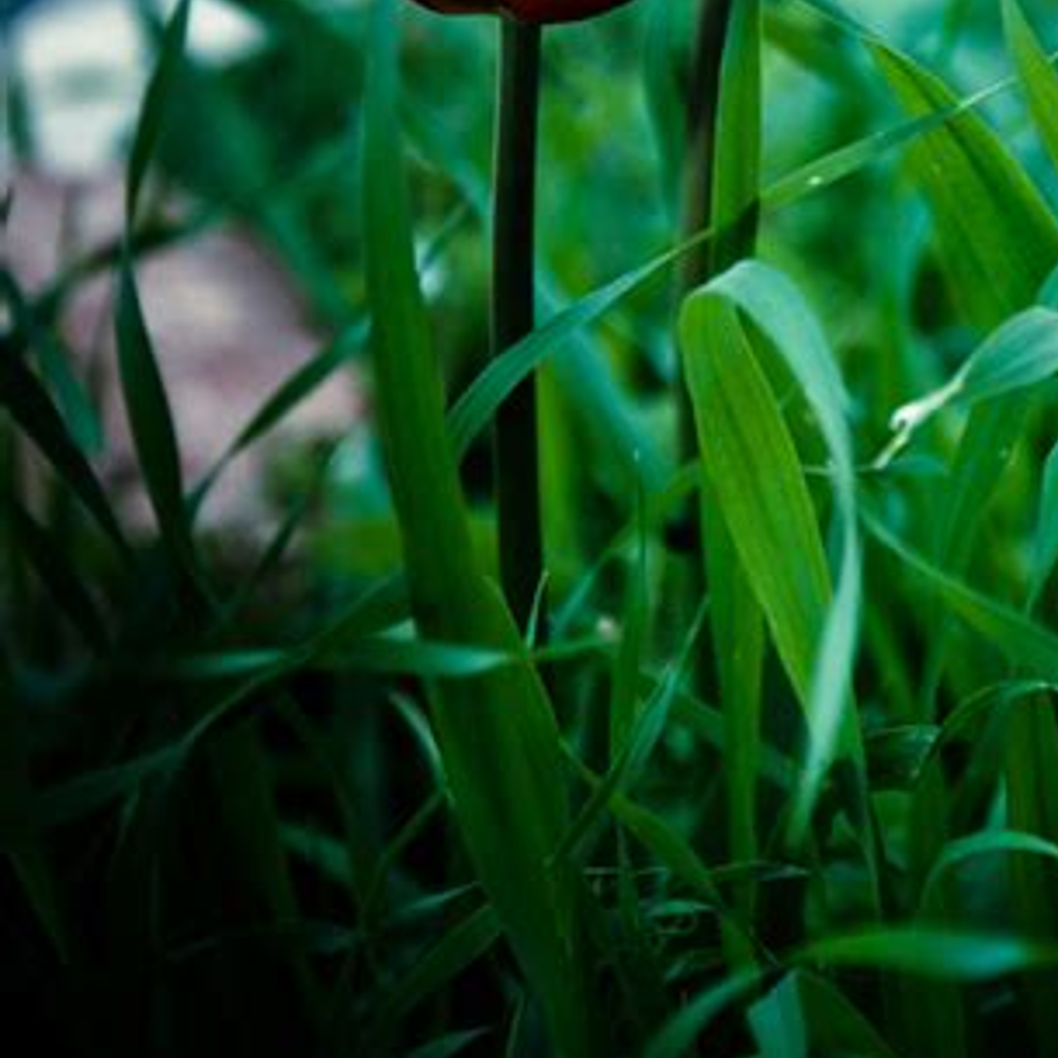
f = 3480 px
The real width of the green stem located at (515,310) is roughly 5 mm.
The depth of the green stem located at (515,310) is 385 mm.
